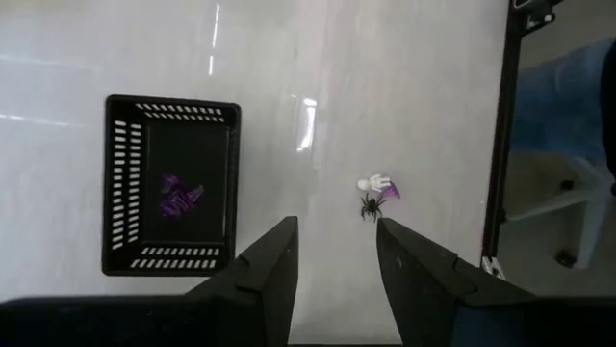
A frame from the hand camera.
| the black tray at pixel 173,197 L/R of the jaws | Left |
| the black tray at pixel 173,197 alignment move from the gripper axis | 0.151 m left, then 0.073 m down |
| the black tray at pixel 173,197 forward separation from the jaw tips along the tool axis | 0.195 m |
